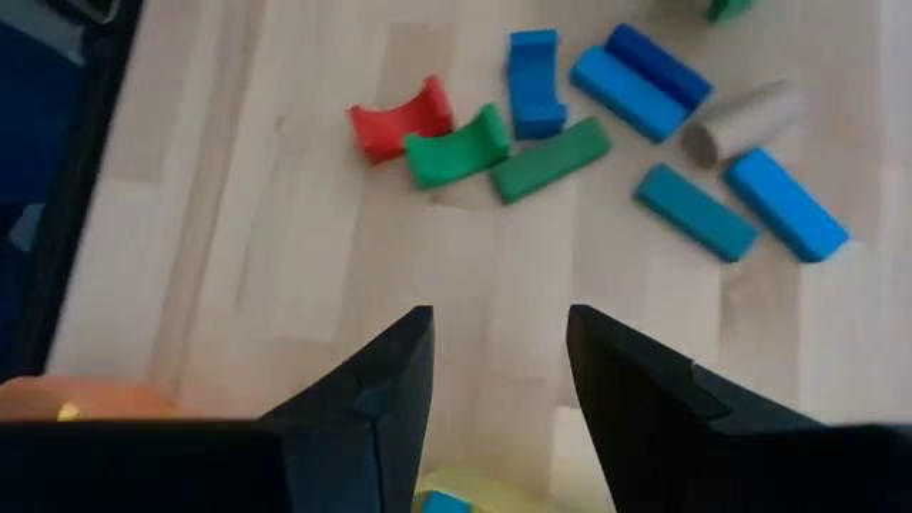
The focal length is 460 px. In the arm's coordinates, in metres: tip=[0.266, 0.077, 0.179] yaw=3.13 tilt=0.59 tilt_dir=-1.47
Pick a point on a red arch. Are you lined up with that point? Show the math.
Red arch: pixel (401, 120)
Spot straight below the gripper: (493, 354)
Gap right in the picture ≈ -0.058 m
Gap up in the picture ≈ 0.147 m
Picture right, in the arm's axes = (cos(yaw), sin(yaw)) = (cos(3.13), sin(3.13)) = (-1.000, 0.012)
Picture up, in the arm's axes = (-sin(yaw), cos(yaw)) = (-0.012, -1.000)
Move = gap right × picture right + gap up × picture up = -0.058 × (-1.000, 0.012) + 0.147 × (-0.012, -1.000) = (0.056, -0.148) m
Goal = tip + move = (0.266, 0.077) + (0.056, -0.148) = (0.322, -0.071) m
Distance to move = √(0.056² + (-0.148)²) = 0.158 m
Lined up (within 0.02 m)? 0.158 ≥ 0.02, so no
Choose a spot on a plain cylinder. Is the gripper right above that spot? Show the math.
Plain cylinder: pixel (748, 117)
Spot straight below the gripper: (493, 354)
Gap right in the picture ≈ 0.155 m
Gap up in the picture ≈ 0.138 m
Picture right, in the arm's axes = (cos(yaw), sin(yaw)) = (cos(3.13), sin(3.13)) = (-1.000, 0.012)
Picture up, in the arm's axes = (-sin(yaw), cos(yaw)) = (-0.012, -1.000)
Move = gap right × picture right + gap up × picture up = 0.155 × (-1.000, 0.012) + 0.138 × (-0.012, -1.000) = (-0.157, -0.136) m
Goal = tip + move = (0.266, 0.077) + (-0.157, -0.136) = (0.109, -0.059) m
Distance to move = √((-0.157)² + (-0.136)²) = 0.208 m
Lined up (within 0.02 m)? 0.208 ≥ 0.02, so no
